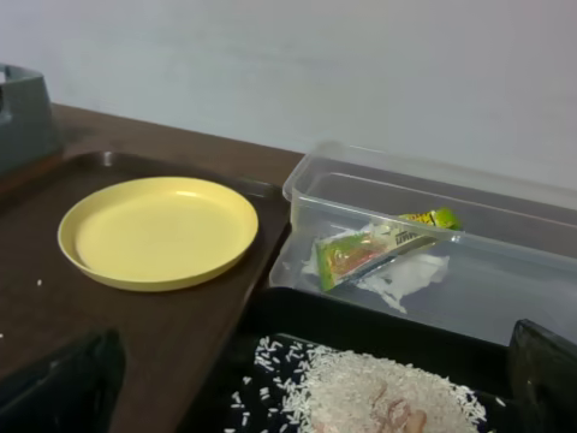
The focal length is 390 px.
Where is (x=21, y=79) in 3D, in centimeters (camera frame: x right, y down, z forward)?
(-32.7, -16.7, 48.9)

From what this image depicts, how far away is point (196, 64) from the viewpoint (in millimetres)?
606

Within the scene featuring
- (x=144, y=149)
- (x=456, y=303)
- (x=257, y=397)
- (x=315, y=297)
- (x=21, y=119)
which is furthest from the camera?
(x=144, y=149)

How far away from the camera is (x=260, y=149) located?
0.620m

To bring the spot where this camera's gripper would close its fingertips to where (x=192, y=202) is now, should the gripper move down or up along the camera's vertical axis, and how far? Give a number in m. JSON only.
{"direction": "up", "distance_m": 0.050}

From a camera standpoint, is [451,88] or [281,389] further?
[451,88]

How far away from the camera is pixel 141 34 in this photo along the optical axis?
2.000 ft

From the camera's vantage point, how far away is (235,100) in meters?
0.614

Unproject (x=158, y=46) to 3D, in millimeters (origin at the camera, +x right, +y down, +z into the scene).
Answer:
(-201, -264, 610)

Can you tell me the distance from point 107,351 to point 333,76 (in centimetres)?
52.6

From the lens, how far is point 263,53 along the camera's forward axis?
0.568 metres

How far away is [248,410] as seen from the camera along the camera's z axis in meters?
0.248

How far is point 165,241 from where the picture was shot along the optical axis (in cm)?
39.3

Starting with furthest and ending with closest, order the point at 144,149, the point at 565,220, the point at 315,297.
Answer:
1. the point at 144,149
2. the point at 565,220
3. the point at 315,297

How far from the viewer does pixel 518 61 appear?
0.476 meters

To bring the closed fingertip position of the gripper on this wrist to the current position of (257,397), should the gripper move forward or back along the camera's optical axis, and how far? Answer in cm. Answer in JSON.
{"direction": "forward", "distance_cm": 16.1}

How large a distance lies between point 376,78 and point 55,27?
52.7 centimetres

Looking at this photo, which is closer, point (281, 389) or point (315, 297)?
point (281, 389)

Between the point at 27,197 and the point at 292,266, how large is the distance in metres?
0.313

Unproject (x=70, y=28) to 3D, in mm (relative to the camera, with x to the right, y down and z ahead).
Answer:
(-351, -303, 640)

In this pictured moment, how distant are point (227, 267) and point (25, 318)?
0.510 feet

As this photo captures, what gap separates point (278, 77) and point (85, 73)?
1.126ft

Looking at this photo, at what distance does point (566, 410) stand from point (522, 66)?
20.87 inches

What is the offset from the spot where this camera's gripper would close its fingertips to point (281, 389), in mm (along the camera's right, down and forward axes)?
(-9, 81, 167)

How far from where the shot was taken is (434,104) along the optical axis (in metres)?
0.529

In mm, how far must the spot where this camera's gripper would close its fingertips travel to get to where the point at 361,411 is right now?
186

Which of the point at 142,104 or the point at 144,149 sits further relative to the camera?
the point at 142,104
